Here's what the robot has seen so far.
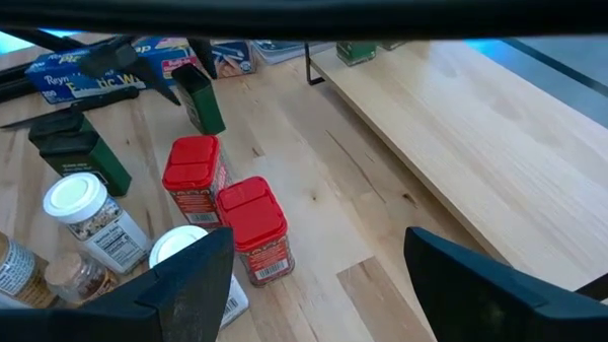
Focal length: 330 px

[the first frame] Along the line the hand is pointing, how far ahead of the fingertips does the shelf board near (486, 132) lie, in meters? 0.25 m
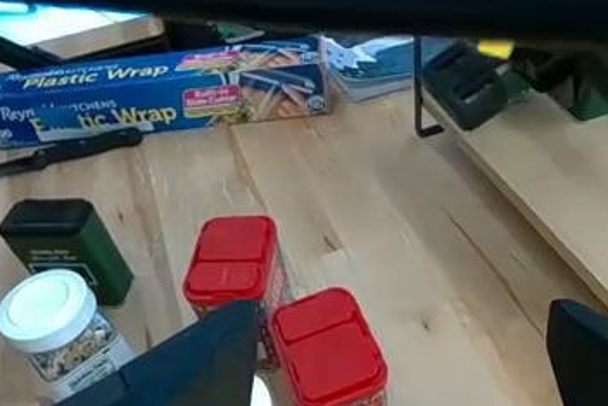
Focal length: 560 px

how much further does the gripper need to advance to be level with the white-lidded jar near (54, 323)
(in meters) 0.14 m
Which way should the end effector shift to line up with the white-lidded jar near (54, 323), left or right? Left
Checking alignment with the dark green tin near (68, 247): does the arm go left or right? Left
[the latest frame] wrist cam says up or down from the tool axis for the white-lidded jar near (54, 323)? Down
